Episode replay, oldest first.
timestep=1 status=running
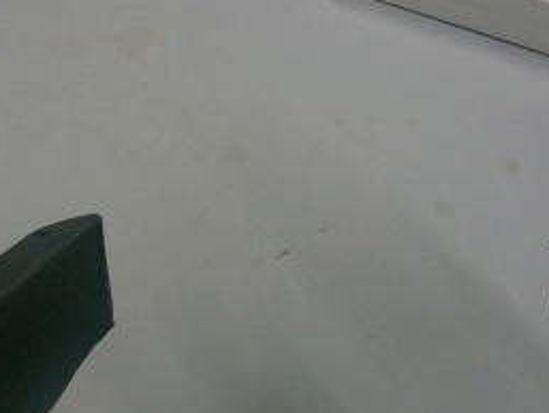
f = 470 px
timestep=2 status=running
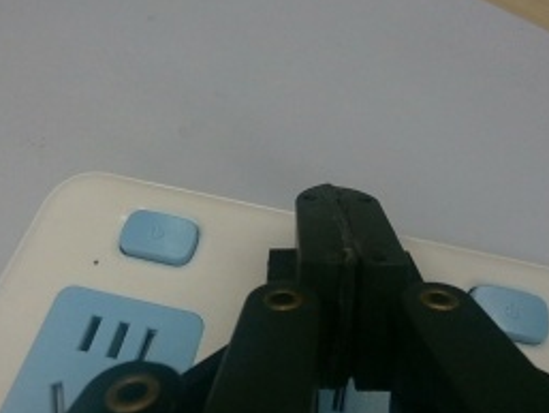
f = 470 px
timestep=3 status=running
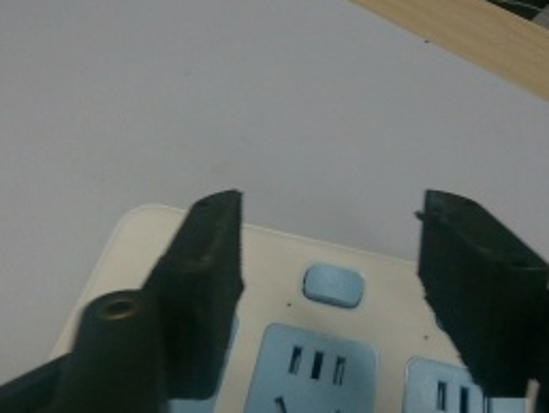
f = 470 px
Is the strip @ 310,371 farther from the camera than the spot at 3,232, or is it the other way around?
The spot at 3,232

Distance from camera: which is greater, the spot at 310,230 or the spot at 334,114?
The spot at 334,114

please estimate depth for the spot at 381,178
209 millimeters

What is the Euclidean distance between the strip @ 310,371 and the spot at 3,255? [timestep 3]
128 millimeters

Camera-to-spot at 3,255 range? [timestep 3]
182 millimeters

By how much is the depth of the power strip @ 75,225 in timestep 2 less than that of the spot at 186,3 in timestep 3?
161 millimeters

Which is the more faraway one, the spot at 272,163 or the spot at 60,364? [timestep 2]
The spot at 272,163

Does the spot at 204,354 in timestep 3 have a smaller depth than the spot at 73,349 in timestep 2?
Yes

